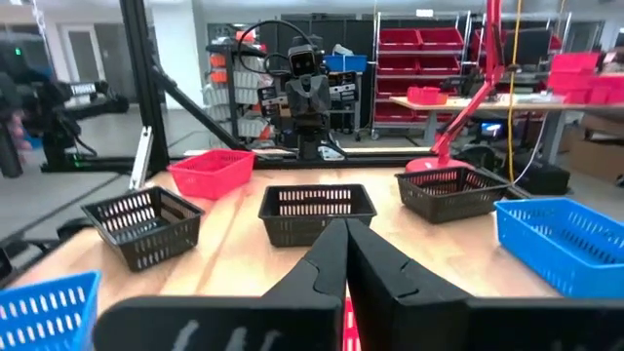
By how much, and which way, is the blue basket seen at (568, 254) off to the side of the gripper?
(1) 244 mm to the left
(2) 244 mm to the right
2
How deep is the blue basket seen at (568, 254) relative to the fingertips, in the gripper's pointing direction?
(1) 1641 mm
(2) 172 mm
(3) 364 mm
(4) 773 mm
2
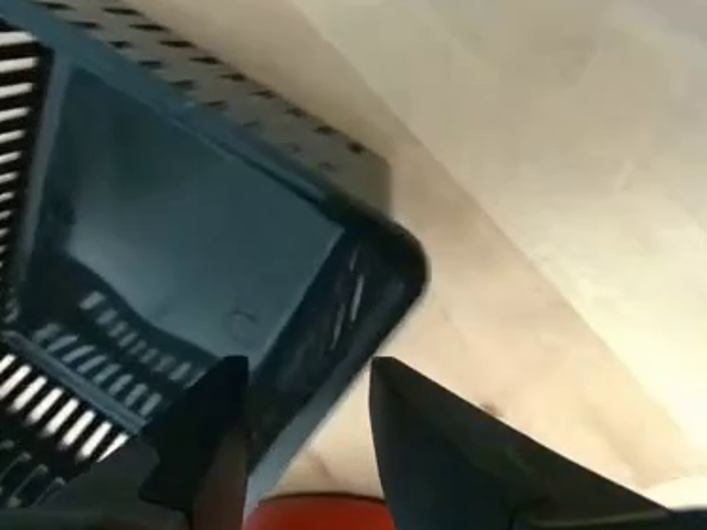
By how much, and which way, is the top basket seen at (100, 238) off to the side of the gripper?
(1) 59 mm to the left
(2) 59 mm to the right
1
How deep is the top basket seen at (100, 238) relative to the fingertips, in the gripper's pointing direction?
(1) 78 mm
(2) 19 mm
(3) 30 mm
(4) 49 mm
1
